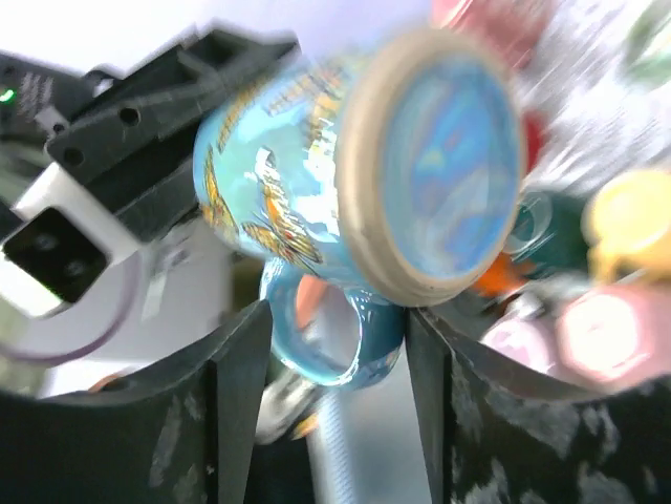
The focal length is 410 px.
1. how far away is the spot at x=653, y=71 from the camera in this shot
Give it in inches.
roughly 15 in
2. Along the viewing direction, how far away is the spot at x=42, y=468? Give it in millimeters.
roughly 42 mm
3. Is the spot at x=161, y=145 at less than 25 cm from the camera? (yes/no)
yes
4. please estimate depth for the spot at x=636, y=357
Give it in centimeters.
roughly 26 cm
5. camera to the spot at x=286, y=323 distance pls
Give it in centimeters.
roughly 15 cm
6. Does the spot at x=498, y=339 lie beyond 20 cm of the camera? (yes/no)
yes
